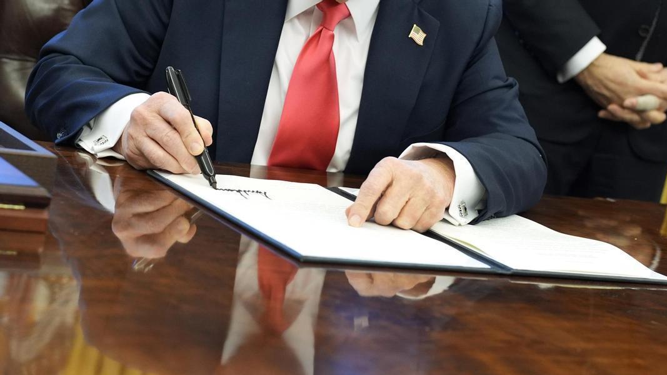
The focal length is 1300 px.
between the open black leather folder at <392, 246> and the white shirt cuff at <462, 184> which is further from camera the white shirt cuff
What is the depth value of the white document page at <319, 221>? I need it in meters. 1.247 meters
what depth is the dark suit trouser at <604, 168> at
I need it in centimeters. 236.1 centimeters
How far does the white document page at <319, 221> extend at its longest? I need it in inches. 13.0 inches
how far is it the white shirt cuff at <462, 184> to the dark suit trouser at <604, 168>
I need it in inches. 39.0 inches
